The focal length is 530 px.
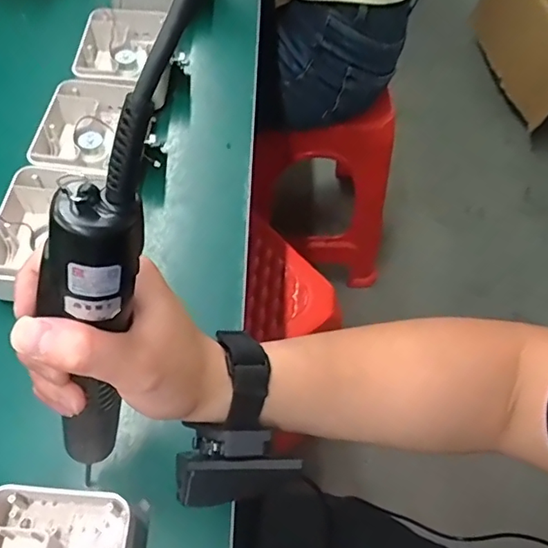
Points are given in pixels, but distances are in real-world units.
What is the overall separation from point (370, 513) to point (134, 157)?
16.47 inches

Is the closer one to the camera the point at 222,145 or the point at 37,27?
the point at 222,145

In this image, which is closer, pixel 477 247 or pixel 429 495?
pixel 429 495

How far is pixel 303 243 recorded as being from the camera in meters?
1.287

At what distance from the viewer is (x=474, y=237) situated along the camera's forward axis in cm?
147.3

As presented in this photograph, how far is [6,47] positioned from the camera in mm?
673

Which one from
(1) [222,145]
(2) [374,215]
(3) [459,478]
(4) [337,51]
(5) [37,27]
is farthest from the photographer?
(2) [374,215]

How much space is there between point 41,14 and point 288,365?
638 mm

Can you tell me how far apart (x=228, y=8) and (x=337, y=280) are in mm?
823

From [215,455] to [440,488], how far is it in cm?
34.4

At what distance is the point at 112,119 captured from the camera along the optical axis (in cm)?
57.2

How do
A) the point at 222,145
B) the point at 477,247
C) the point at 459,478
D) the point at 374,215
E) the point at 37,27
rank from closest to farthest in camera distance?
the point at 459,478
the point at 222,145
the point at 37,27
the point at 374,215
the point at 477,247

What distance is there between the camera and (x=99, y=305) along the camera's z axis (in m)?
0.220

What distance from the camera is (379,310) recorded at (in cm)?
144.8

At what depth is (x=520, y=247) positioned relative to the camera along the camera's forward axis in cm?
146.1

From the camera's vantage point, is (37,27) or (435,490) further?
(37,27)

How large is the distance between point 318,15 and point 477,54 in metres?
1.003

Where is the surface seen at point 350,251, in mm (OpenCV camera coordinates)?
(175, -50, 1256)

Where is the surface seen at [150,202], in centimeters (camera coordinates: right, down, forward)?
(-12.7, -7.2, 53.4)

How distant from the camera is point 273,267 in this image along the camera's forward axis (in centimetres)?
79.5

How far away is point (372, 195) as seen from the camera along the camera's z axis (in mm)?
1131

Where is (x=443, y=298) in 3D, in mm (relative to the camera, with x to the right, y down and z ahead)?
(450, 69, 1467)

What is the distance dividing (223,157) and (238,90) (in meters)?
0.110
